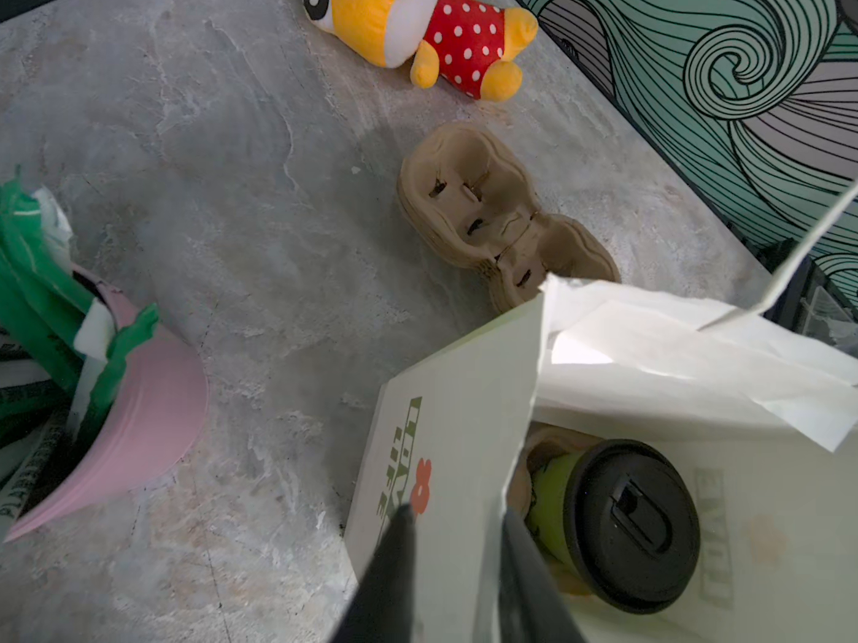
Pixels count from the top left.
> If the round black sip lid near (631, 525) were pushed sideways until it fit snugly against the red dotted dress near (467, 40), which way would it travel in the photo, left or right?
left
> To get the spare brown pulp cup carrier near (485, 213) sharp after focusing on the round black sip lid near (631, 525), would the focus have to move closer in?
no
> If you read the image row by row starting at the bottom edge, which of the round black sip lid near (631, 525) or the spare brown pulp cup carrier near (485, 213) comes up first?
the round black sip lid
> Should a gripper that must stay clear of the round black sip lid near (631, 525) avoid moving left from the spare brown pulp cup carrier near (485, 213), as seen by the camera?
no
> With only the camera's flash as light, would the red dotted dress near (467, 40) receive more flash light than the round black sip lid near (631, 525)?
no
